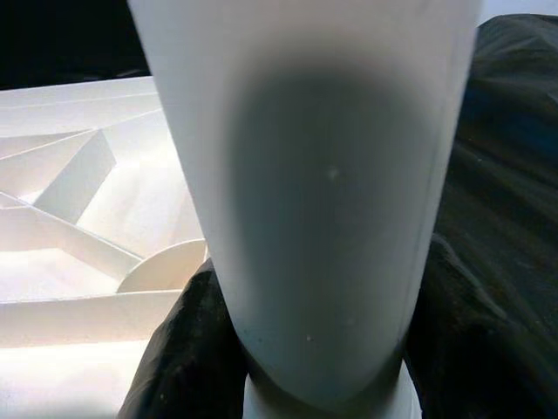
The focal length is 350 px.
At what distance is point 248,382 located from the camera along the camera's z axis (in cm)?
7.0

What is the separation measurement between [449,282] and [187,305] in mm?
47

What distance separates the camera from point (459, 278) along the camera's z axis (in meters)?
0.06

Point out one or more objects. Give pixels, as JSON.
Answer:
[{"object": "leg", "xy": [323, 201]}]

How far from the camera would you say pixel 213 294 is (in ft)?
0.21

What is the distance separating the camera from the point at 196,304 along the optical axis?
63mm

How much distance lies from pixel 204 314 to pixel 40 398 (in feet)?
0.45

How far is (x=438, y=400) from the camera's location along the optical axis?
0.200 ft

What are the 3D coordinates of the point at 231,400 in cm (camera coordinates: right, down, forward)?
(-0.8, 3.5, 6.3)

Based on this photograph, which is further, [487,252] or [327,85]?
[487,252]

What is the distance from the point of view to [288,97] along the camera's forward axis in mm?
46

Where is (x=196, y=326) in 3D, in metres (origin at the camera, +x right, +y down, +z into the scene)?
(-0.014, 0.020, 0.059)

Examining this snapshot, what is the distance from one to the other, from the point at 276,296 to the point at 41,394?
0.503 feet

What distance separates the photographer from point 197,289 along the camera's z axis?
6.7 centimetres

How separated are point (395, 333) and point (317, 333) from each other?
0.60 inches

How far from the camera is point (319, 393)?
0.202ft

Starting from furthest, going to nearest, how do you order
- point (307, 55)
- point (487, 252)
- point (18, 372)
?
point (487, 252) > point (18, 372) > point (307, 55)

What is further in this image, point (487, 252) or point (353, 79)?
point (487, 252)
